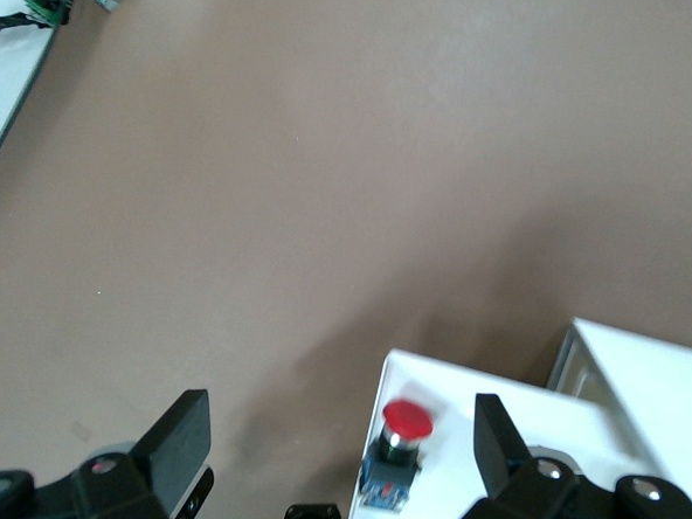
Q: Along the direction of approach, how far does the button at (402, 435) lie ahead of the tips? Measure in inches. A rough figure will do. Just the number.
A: 5
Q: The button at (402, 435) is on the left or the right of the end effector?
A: right
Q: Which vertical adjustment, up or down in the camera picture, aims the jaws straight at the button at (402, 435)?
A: down
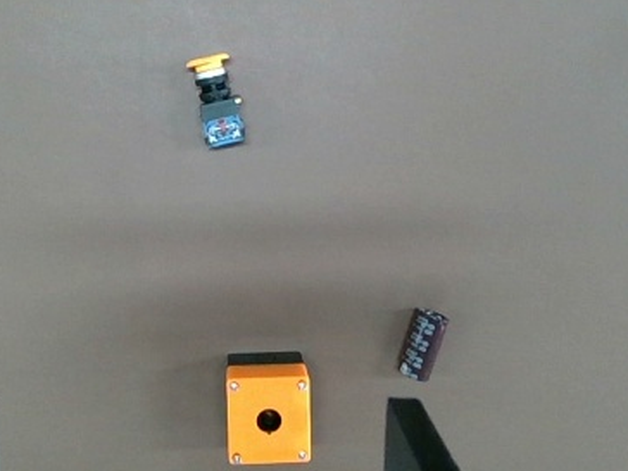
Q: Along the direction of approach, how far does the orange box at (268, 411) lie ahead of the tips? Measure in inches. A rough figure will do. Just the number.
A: 16
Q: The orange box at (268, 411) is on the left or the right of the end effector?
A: right
